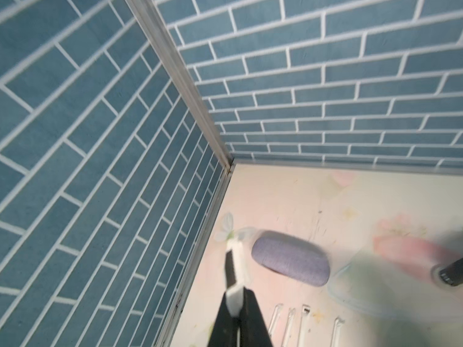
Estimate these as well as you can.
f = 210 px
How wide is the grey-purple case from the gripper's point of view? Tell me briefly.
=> It's about 9.1 centimeters across.
